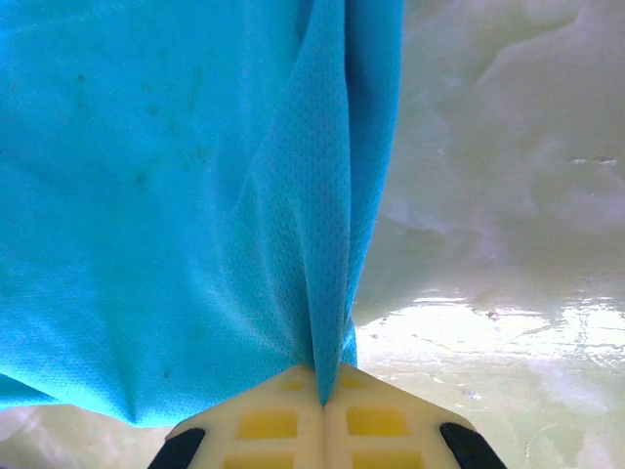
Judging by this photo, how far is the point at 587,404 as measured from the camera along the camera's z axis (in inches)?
4.70

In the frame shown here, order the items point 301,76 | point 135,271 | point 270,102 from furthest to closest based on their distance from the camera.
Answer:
point 135,271 → point 270,102 → point 301,76

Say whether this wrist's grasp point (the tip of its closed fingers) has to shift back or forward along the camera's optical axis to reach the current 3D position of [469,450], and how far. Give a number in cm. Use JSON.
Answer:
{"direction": "back", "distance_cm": 3.7}

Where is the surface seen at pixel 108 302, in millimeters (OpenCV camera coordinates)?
(-78, 25, 142)

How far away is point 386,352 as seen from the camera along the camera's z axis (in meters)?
0.144

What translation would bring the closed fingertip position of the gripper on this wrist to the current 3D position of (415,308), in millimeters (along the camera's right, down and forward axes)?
(34, -10, 43)

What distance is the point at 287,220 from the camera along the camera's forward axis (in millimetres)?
97

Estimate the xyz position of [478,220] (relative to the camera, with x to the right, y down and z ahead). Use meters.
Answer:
(0.052, -0.005, 0.121)

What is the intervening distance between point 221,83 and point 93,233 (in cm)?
7.8

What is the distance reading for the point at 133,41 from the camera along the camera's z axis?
143 mm

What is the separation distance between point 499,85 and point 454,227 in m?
0.044

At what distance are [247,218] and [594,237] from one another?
0.336ft

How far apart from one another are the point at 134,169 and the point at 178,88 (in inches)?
1.45

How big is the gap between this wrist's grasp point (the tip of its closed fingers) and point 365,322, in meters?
0.055

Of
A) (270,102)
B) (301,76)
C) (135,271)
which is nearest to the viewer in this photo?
(301,76)

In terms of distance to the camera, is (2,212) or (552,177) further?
(2,212)

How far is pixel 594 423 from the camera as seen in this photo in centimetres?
12.0

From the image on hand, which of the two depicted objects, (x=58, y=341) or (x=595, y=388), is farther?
(x=58, y=341)

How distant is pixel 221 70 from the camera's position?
13.3cm

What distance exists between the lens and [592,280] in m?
0.112

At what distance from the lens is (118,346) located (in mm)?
138

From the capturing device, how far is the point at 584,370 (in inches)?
4.63

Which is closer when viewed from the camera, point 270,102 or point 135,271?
point 270,102

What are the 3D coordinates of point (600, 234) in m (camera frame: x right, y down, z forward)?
(0.082, 0.000, 0.108)

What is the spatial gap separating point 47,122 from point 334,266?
14.7 cm

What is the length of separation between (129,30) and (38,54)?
0.046m

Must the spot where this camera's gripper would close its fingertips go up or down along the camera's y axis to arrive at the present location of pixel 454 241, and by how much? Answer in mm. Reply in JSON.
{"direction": "up", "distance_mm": 34}
